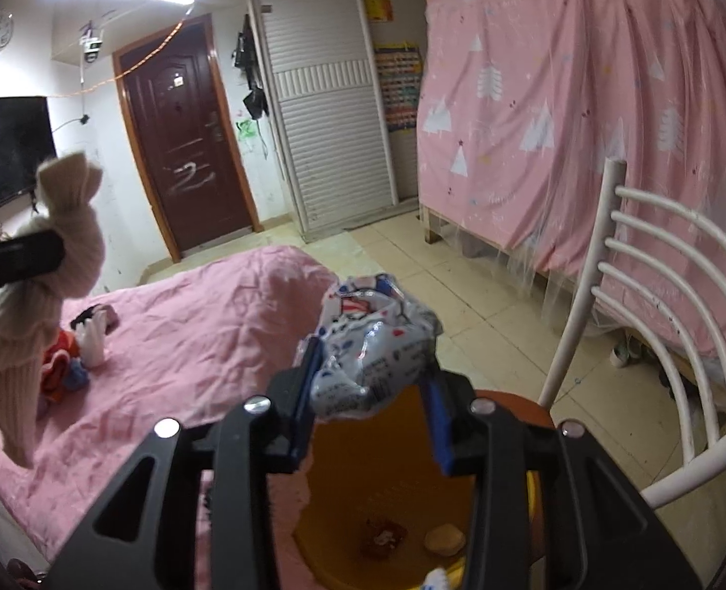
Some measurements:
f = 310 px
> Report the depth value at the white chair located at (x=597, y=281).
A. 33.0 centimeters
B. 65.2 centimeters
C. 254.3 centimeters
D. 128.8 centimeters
A.
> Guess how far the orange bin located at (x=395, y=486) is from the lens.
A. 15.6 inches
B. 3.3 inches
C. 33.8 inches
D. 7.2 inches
A.
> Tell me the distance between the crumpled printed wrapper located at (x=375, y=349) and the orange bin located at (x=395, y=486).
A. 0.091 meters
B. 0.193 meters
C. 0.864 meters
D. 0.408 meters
D.
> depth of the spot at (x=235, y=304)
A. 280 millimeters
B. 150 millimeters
A.
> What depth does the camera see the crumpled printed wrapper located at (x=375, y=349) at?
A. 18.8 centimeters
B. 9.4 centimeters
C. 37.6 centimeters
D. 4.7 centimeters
B.
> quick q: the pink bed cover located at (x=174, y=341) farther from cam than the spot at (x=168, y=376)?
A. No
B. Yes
B.
